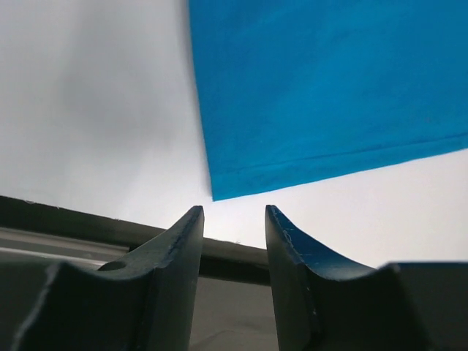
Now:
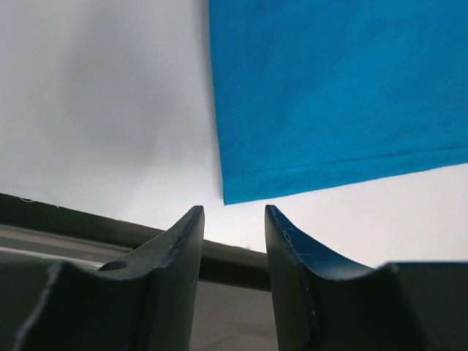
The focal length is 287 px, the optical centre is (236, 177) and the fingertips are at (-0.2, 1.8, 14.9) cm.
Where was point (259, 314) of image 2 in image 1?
[253, 308]
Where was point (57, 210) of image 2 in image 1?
[57, 212]
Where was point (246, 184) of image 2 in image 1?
[232, 181]
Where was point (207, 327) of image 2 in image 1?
[203, 322]
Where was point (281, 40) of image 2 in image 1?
[255, 45]
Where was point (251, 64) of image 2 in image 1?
[230, 68]
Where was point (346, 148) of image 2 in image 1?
[323, 145]
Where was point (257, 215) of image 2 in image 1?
[244, 210]
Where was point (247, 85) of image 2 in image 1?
[227, 88]
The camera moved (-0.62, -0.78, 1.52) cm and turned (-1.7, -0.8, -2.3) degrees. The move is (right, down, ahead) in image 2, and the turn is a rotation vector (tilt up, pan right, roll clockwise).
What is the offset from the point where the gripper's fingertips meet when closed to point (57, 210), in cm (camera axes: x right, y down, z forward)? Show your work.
Match in image 1: (57, 212)
Lens distortion: small
With the camera's turn undone = (57, 212) rotated by (1.7, 0.8, 2.3) degrees = (62, 196)
Parallax in y = 196 - 210 = -14 px
Pixels from centre = 196 - 177 = 19 px
Depth = (focal length * move down - pixels from centre * move ahead) / parallax = (287 * (-0.78) - 19 * 1.52) / (-14) = (-223.86 - 28.88) / (-14) = -252.74 / (-14) = 18.1 cm
Right of the camera ≈ -11.5 cm
Down from the camera ≈ 2.1 cm
Offset = (right, down, depth) - fingertips = (-11.5, 2.1, 18.1) - (-0.2, 1.8, 14.9) = (-11.3, 0.3, 3.2) cm
Between the fingers? no
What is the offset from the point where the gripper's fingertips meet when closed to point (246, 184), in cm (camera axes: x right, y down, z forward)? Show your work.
Match in image 1: (232, 181)
Lens distortion: small
With the camera's turn undone = (232, 181) rotated by (1.7, 0.8, 2.3) degrees = (236, 172)
Parallax in y = 172 - 184 = -12 px
Pixels from centre = 172 - 177 = -5 px
Depth = (focal length * move down - pixels from centre * move ahead) / parallax = (287 * (-0.78) - (-5) * 1.52) / (-12) = (-223.86 - (-7.6)) / (-12) = -216.26 / (-12) = 18.0 cm
Right of the camera = (x - centre x) * depth / focal length = (246 - 236) * 18.0 / 287 = 0.6 cm
Down from the camera = (y - centre y) * depth / focal length = (184 - 177) * 18.0 / 287 = 0.4 cm
Offset = (right, down, depth) - fingertips = (0.6, 0.4, 18.0) - (-0.2, 1.8, 14.9) = (0.8, -1.4, 3.1) cm
Between the fingers? no
